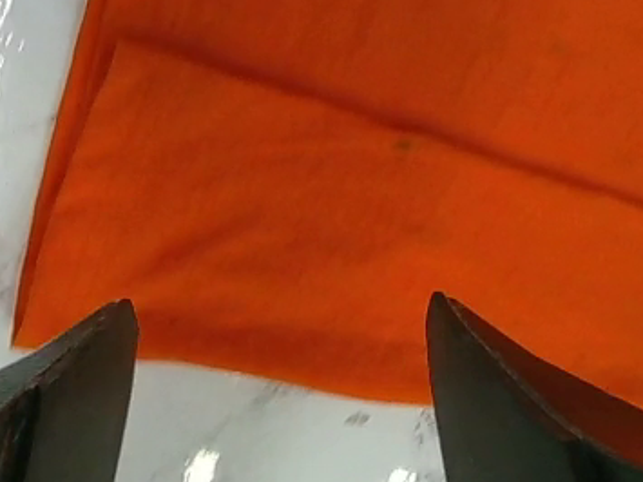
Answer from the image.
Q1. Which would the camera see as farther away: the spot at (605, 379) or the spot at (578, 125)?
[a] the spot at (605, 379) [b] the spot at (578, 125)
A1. [a]

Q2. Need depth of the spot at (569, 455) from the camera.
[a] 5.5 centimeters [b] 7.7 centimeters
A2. [b]

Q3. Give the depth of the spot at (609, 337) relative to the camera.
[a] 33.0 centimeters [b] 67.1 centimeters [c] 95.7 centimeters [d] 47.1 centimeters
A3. [a]

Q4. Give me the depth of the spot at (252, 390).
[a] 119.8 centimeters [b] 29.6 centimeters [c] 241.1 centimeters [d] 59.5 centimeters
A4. [b]

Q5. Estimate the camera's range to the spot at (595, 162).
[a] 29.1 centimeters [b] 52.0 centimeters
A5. [a]

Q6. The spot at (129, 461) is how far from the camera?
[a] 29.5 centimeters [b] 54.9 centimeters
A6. [a]

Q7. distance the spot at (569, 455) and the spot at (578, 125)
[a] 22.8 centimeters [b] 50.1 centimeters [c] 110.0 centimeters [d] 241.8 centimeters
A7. [a]

